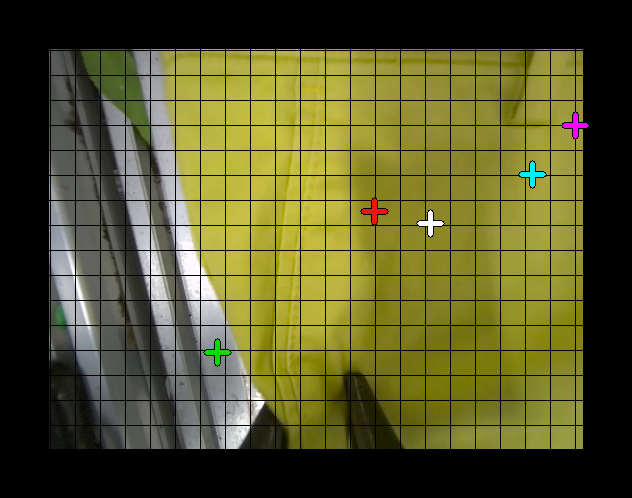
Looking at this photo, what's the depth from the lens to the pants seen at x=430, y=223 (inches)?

It's roughly 3.4 in from the lens.

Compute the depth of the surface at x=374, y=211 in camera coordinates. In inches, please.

Looks like 3.3 in.

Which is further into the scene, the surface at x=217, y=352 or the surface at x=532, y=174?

Looks like the surface at x=217, y=352.

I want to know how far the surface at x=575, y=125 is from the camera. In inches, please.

The camera is 3.1 in from the surface at x=575, y=125.

